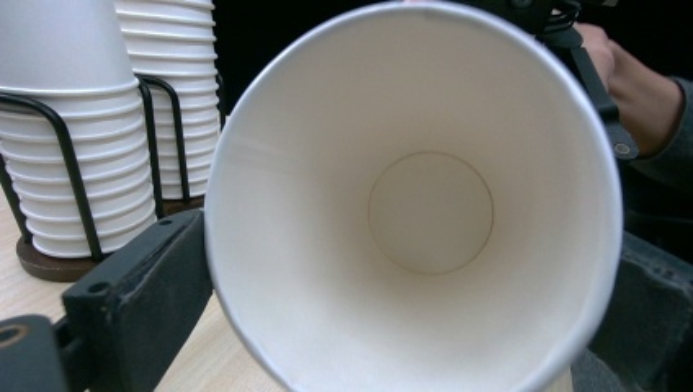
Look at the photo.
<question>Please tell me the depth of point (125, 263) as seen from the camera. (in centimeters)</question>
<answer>Approximately 6.3 centimeters.</answer>
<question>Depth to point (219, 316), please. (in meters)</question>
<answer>It's roughly 0.241 meters from the lens.</answer>
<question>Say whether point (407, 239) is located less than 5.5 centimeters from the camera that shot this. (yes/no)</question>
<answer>no</answer>
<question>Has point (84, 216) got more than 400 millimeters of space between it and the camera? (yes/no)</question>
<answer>no</answer>
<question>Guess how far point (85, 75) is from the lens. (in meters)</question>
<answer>Estimated at 0.218 meters.</answer>
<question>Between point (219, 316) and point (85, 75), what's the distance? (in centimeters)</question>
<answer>That's roughly 17.5 centimeters.</answer>
